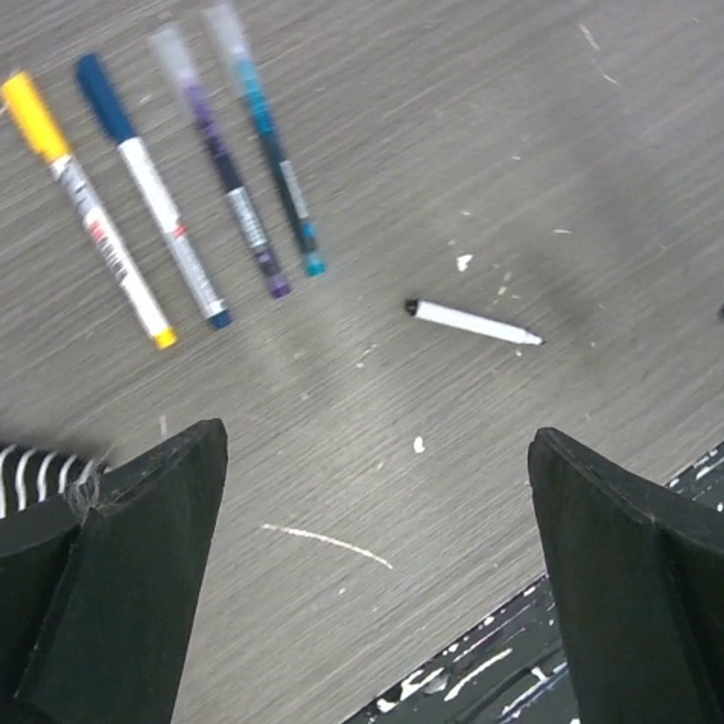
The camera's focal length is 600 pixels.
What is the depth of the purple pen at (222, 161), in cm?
29.0
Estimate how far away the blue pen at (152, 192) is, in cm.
27.8
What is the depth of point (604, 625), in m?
0.112
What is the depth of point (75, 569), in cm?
8.2
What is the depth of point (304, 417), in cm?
32.3
